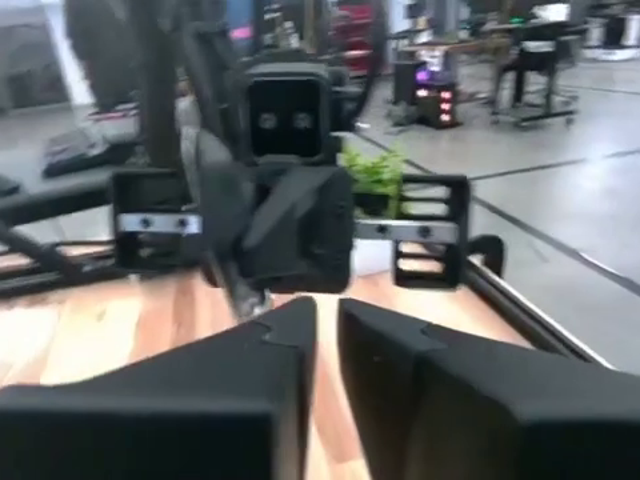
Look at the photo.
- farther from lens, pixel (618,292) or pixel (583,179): pixel (583,179)
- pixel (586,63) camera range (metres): 5.41
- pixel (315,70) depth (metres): 0.22
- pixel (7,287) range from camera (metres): 0.58
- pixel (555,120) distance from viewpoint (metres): 4.39
